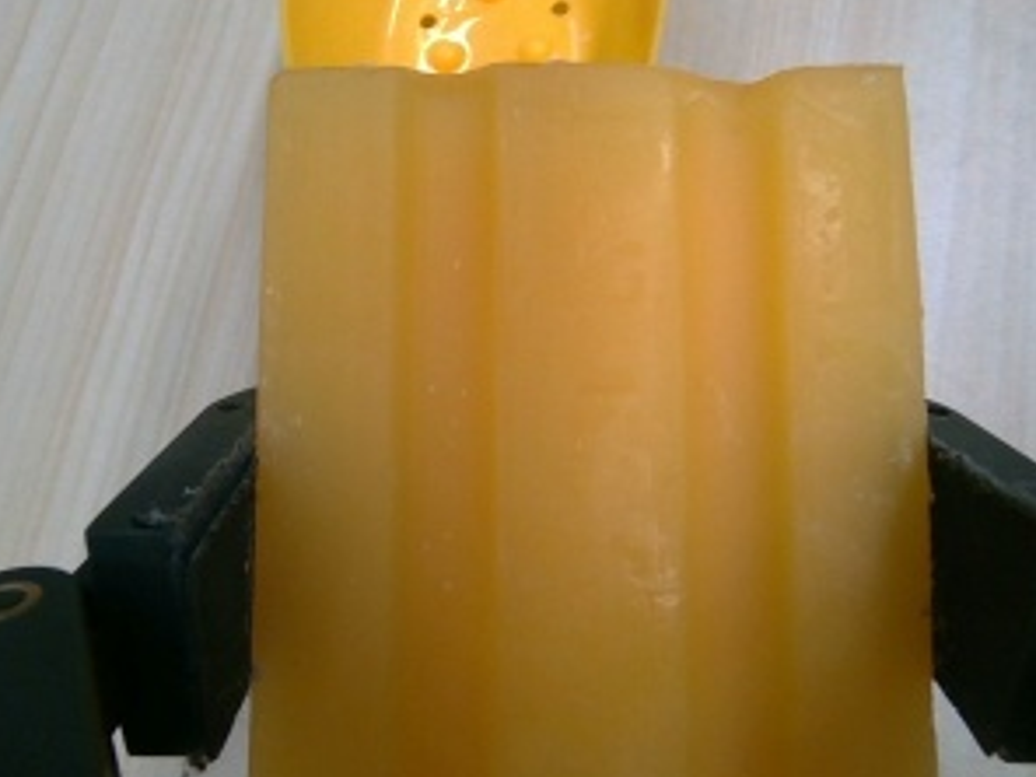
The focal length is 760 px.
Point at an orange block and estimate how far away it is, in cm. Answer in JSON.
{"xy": [586, 435], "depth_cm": 7.4}
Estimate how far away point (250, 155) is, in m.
0.209
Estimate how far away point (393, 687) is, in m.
0.074
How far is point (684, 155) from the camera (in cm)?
7.7
